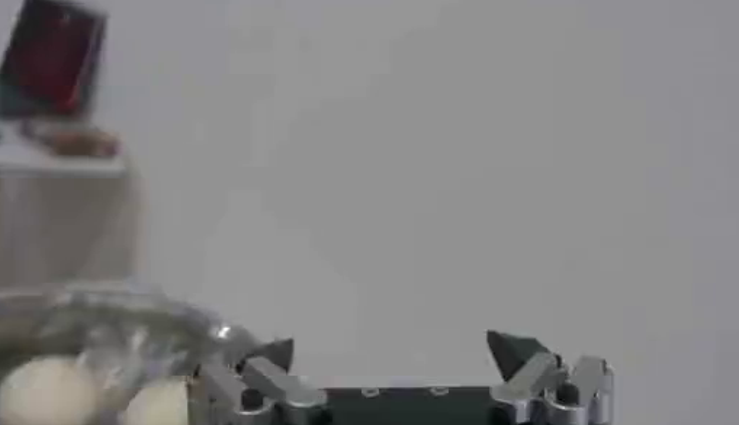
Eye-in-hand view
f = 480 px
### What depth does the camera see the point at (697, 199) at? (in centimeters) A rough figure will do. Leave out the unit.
39

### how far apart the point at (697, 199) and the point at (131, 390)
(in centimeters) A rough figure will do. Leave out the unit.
54

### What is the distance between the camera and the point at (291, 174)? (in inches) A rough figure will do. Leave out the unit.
25

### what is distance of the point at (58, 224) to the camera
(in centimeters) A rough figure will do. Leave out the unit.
108

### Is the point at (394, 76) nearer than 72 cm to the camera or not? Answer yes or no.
Yes.

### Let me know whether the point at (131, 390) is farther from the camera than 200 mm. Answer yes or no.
Yes.

